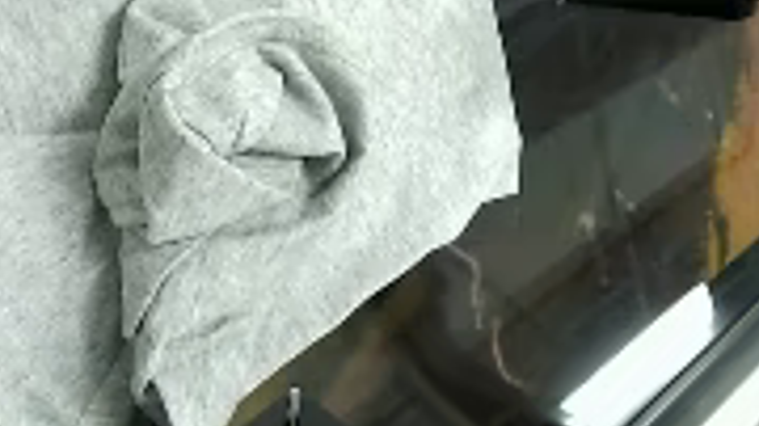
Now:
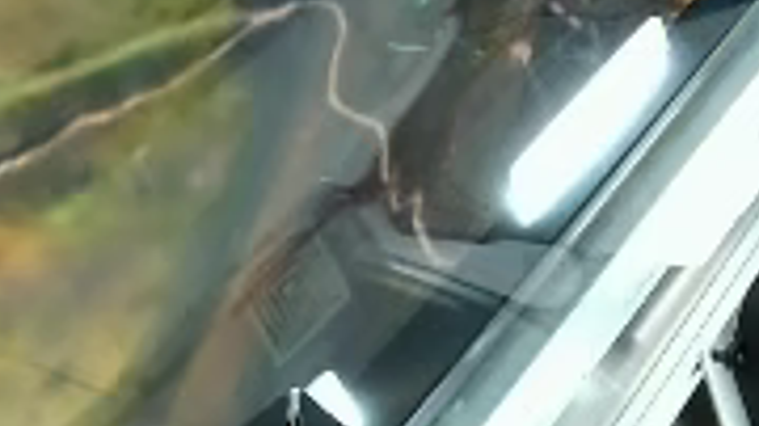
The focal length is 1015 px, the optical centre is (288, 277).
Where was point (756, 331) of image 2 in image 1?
out of view
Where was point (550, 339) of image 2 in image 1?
out of view
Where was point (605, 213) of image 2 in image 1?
[668, 414]
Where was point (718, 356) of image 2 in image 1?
out of view
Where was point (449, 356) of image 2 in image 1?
out of view
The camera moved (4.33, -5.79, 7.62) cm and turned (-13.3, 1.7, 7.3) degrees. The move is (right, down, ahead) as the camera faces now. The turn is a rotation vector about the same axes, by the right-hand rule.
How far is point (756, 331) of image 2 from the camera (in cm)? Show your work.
Same point in image 1: out of view, so can't triangulate
Depth by eye ≈ 65.1 cm
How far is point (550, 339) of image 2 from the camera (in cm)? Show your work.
Same point in image 1: out of view, so can't triangulate
Depth by eye ≈ 56.4 cm
